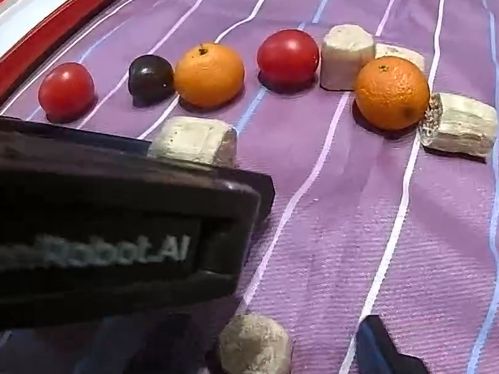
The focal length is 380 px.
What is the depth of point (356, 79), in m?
0.166
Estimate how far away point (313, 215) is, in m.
0.146
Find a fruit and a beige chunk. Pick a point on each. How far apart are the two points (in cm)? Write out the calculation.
Fruit: at (391, 87), depth ≈ 15.3 cm
Beige chunk: at (254, 344), depth ≈ 10.6 cm
Gap across the image ≈ 11.1 cm
Depth gap = 15.3 - 10.6 = 4.7 cm
Total distance = sqrt(gap across the image^2 + depth gap^2) = sqrt(11.1^2 + 4.7^2) = 12.1 cm
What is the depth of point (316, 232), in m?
0.142
